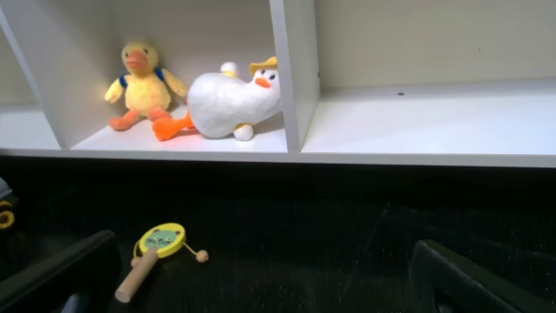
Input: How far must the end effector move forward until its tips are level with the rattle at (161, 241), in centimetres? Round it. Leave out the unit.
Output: 18
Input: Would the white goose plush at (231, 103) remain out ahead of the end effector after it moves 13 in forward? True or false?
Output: False
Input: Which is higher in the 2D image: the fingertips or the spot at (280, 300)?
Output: The fingertips
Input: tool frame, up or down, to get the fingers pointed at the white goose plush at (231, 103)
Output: down
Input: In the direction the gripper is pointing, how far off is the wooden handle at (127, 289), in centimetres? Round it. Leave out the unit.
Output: 11
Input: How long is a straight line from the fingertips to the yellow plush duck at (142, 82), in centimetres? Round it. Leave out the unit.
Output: 42
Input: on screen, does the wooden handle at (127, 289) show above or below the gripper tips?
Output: Below
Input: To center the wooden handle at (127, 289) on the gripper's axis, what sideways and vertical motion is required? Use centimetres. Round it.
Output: 13 to the left and 18 down
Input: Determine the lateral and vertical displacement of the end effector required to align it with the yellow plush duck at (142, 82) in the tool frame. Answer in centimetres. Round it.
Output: 19 to the left and 6 down
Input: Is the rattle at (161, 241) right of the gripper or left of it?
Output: left
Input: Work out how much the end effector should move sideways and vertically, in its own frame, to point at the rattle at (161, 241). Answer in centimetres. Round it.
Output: 12 to the left and 18 down
